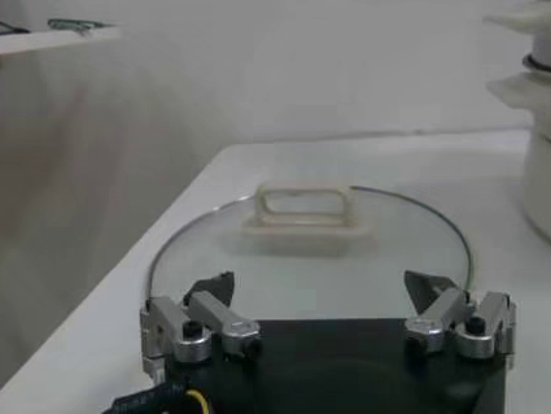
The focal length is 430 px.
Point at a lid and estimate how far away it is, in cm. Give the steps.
Location: (318, 248)
Endpoints: (157, 253), (469, 253)
Span in the image = 469 − 157 = 312 px
Physical span ≈ 29.1 cm
Depth = focal length × physical span / span in the image = 430 × 29.1 / 312 = 40.1 cm
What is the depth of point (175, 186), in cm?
79.6
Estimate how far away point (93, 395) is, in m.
0.264
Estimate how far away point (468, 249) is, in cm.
36.7
